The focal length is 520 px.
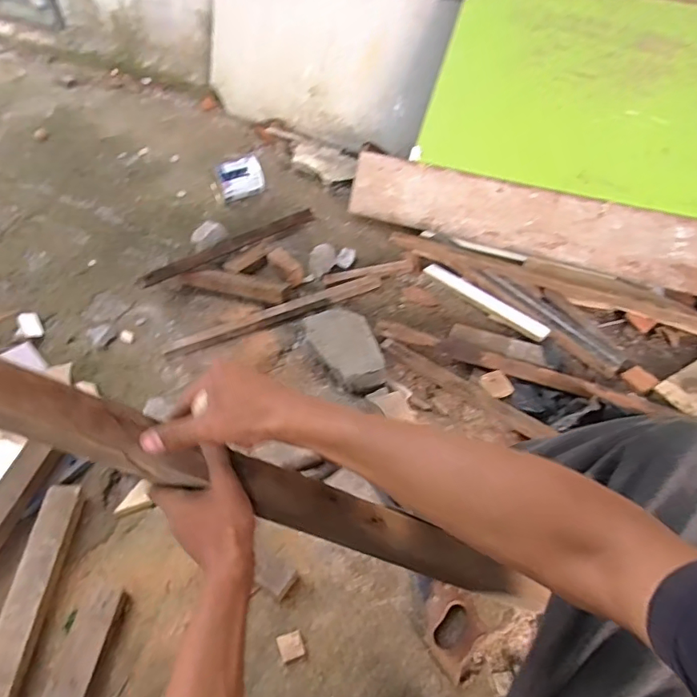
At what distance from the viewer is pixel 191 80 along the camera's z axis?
6.790 feet

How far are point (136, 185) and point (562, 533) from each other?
168.9 cm

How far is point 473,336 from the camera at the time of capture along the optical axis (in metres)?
1.202

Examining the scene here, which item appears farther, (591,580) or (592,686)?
(592,686)

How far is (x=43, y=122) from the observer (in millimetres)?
1918

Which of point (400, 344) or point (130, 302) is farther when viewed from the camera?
point (130, 302)

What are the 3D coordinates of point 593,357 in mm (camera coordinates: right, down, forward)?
(548, 21, 1163)

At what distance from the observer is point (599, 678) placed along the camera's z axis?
1.374ft

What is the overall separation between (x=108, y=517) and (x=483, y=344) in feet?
2.789

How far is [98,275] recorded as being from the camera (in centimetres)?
138.1

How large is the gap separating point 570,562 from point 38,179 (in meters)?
1.903

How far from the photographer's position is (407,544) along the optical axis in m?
0.557

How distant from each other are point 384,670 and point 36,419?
662 millimetres

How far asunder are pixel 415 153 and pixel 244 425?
1203mm

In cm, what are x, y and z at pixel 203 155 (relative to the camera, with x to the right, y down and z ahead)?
(-49.2, -65.8, 176.8)

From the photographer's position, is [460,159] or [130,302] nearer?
[130,302]

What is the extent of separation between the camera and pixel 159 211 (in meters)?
1.576

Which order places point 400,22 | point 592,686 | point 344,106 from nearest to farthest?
point 592,686
point 400,22
point 344,106

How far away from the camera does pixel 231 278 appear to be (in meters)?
1.297

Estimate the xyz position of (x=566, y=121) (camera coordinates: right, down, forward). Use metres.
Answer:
(0.559, -0.583, 1.334)

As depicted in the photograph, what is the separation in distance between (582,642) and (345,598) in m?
0.515

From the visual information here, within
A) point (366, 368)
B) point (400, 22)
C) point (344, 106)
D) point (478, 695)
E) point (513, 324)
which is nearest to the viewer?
point (478, 695)

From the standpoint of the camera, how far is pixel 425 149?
1.556 m
